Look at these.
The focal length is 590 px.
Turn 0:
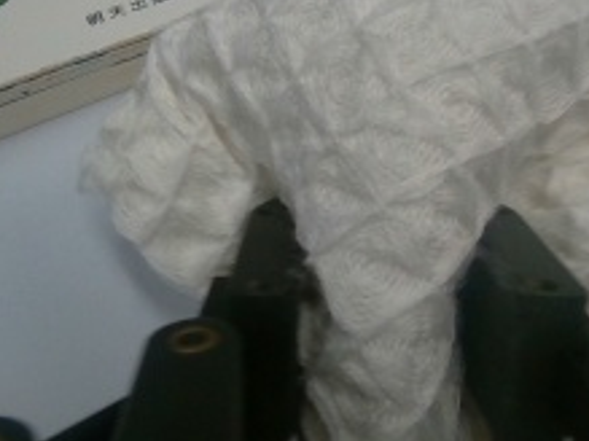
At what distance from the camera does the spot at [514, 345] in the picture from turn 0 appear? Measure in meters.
0.070 m.

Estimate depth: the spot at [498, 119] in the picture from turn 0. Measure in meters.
0.086 m.

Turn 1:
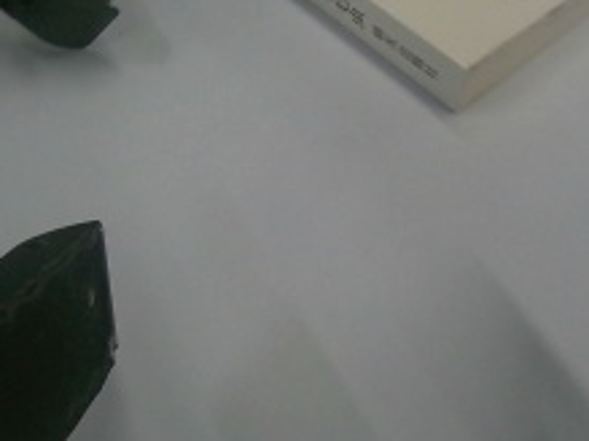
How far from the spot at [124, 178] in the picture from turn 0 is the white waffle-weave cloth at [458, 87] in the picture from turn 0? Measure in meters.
0.057 m.

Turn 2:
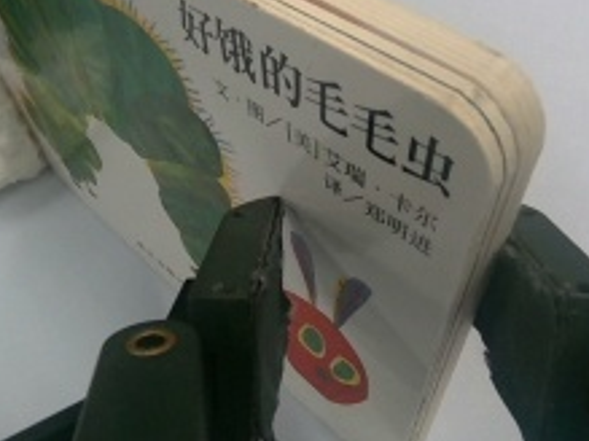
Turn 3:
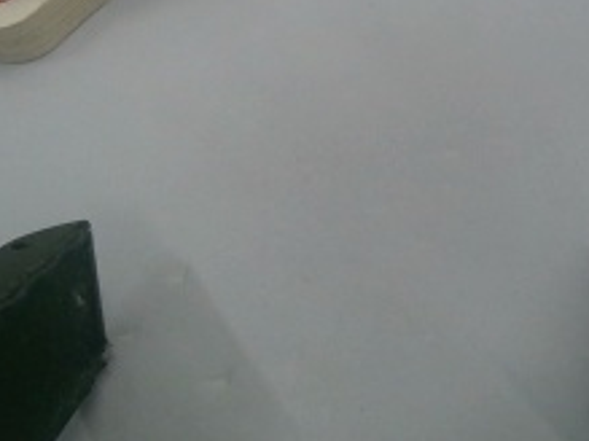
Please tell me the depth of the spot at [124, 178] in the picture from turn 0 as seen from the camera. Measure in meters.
0.102 m.

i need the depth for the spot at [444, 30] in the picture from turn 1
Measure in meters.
0.151 m.

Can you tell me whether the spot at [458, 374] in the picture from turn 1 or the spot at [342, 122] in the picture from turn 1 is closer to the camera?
The spot at [458, 374] in the picture from turn 1.

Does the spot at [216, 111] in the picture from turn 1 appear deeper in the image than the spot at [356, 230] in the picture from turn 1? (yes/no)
Yes.

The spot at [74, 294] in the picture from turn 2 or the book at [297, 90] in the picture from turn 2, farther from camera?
The spot at [74, 294] in the picture from turn 2.

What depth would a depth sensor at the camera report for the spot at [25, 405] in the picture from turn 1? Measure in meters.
0.069 m.

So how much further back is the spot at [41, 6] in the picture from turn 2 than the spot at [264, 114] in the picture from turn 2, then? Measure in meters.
0.050 m.

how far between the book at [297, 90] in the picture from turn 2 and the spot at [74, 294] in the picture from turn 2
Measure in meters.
0.151 m.

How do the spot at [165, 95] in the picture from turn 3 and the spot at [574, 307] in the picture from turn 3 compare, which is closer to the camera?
The spot at [574, 307] in the picture from turn 3.

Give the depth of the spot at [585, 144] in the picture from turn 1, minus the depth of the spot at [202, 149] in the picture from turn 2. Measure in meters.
0.034 m.

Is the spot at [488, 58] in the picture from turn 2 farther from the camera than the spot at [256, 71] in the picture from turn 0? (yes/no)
No.

